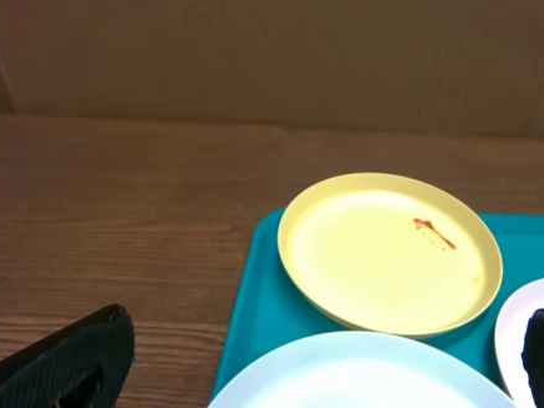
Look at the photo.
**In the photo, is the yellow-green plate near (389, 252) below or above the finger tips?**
Above.

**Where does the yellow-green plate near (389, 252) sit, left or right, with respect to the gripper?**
Right.

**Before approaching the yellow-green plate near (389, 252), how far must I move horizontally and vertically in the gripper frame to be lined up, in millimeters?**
53 mm to the right, then 143 mm down.

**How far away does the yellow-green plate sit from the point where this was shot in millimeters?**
364 mm.

